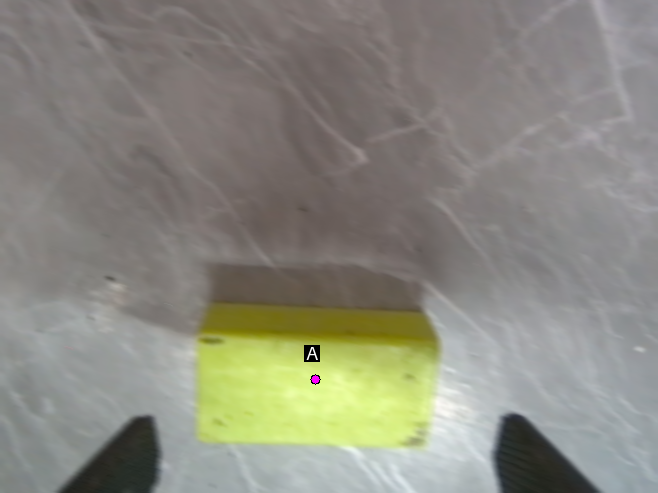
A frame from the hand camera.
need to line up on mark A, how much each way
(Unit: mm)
Left 3 mm; up 3 mm
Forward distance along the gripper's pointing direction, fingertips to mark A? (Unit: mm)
14 mm
